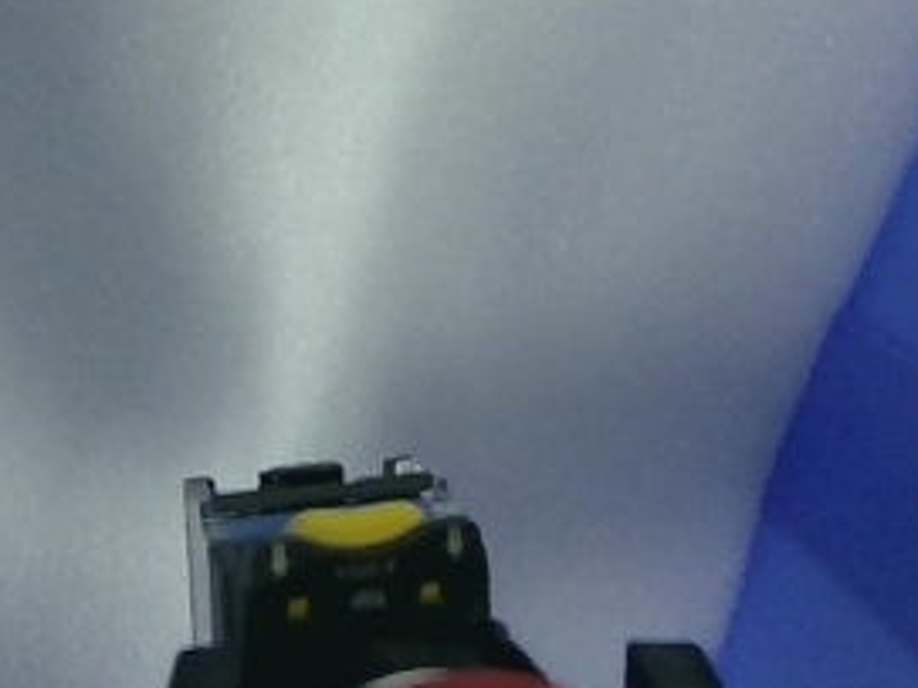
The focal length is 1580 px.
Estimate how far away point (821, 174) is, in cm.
23.0
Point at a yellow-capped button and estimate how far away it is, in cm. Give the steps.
Location: (360, 527)
Endpoints: (286, 535), (424, 521)
Span in pixels = sqrt((424 - 286)^2 + (535 - 521)^2) = 139 px
Physical span: about 1.5 cm
Depth = focal length * physical span / span in pixels = 1580 * 1.5 / 139 = 17.1 cm
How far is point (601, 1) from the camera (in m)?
0.22
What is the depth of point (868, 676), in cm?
20.6
